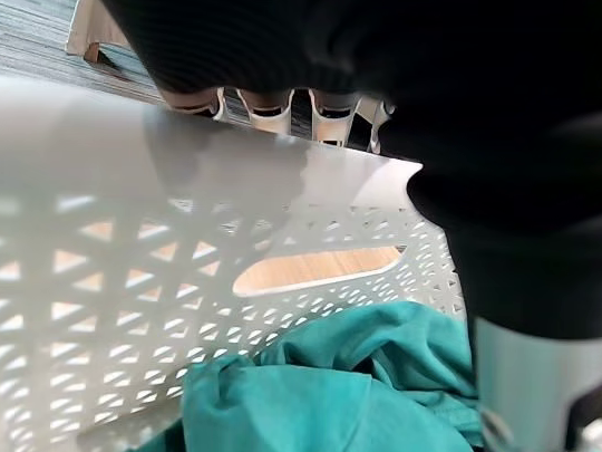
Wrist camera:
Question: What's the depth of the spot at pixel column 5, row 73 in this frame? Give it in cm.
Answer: ~69.4 centimetres

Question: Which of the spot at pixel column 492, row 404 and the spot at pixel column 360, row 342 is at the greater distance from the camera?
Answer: the spot at pixel column 360, row 342

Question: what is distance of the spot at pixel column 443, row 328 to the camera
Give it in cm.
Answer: ~17.2 centimetres

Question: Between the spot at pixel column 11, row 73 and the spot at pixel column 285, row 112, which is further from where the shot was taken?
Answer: the spot at pixel column 11, row 73

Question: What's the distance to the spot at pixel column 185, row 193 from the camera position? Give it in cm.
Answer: ~8.7 centimetres

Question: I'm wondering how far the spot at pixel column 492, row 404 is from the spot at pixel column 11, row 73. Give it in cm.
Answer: ~93.9 centimetres

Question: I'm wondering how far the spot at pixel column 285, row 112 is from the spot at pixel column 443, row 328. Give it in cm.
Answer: ~12.7 centimetres

